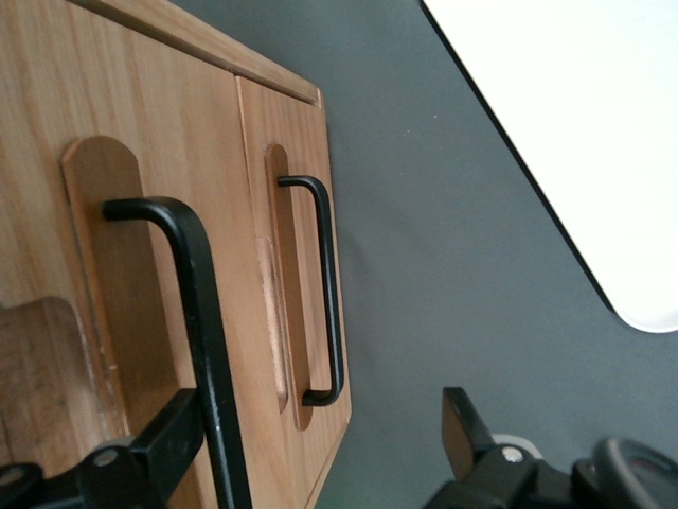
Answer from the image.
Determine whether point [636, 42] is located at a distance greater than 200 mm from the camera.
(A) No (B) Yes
B
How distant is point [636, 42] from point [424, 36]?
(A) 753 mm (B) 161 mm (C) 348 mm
B
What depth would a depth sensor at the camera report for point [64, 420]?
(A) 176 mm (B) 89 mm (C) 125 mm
C
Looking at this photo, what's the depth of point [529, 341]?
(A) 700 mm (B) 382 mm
B
